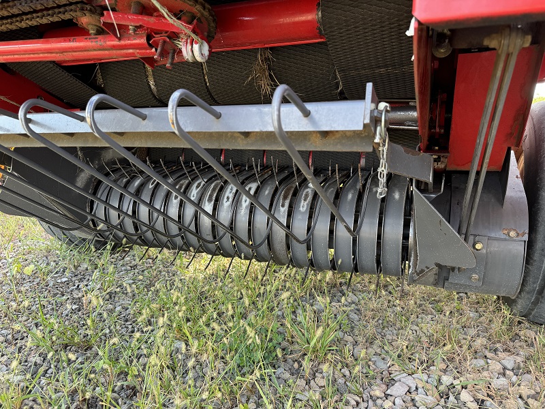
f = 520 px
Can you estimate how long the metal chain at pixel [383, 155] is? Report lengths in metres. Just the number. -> 0.25
